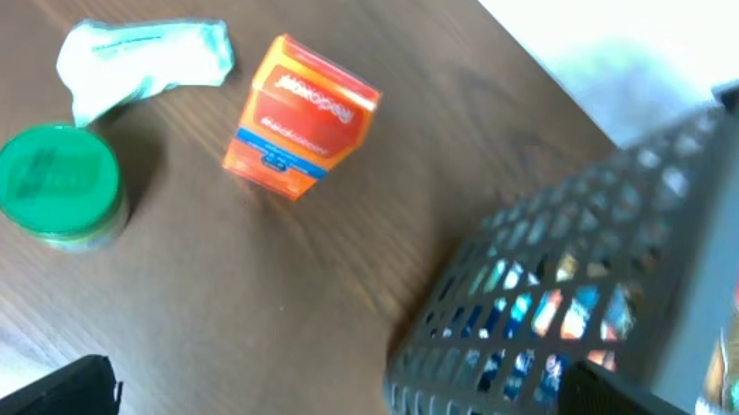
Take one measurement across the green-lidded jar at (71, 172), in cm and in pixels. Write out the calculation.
Real size ≈ 6.7 cm
Edge pixels: (31, 234), (96, 135)
Size in the image = sqrt((96 - 31)^2 + (234 - 135)^2) = 118 px
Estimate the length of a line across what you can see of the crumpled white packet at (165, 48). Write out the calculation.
Real size ≈ 13.2 cm
Edge pixels: (62, 79), (227, 31)
Size in the image = sqrt((227 - 62)^2 + (79 - 31)^2) = 172 px
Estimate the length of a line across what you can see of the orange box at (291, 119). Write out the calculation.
Real size ≈ 7.1 cm
Edge pixels: (247, 97), (352, 150)
Size in the image = sqrt((352 - 247)^2 + (150 - 97)^2) = 118 px
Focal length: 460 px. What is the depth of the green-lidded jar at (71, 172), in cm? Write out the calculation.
Distance = focal length * real size / size in the image = 460 * 6.7 / 118 = 26.1 cm
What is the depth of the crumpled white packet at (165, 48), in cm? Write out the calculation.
Distance = focal length * real size / size in the image = 460 * 13.2 / 172 = 35.3 cm
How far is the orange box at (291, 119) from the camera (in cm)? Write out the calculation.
Distance = focal length * real size / size in the image = 460 * 7.1 / 118 = 27.7 cm
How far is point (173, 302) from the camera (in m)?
0.347
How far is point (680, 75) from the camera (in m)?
0.442
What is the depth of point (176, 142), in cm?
36.8
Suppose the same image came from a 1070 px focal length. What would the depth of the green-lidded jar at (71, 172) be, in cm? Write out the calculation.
Distance = focal length * real size / size in the image = 1070 * 6.7 / 118 = 60.8 cm
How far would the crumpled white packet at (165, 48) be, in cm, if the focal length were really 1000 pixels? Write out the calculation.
Distance = focal length * real size / size in the image = 1000 * 13.2 / 172 = 76.7 cm
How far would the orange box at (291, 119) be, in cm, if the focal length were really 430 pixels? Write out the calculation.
Distance = focal length * real size / size in the image = 430 * 7.1 / 118 = 25.9 cm
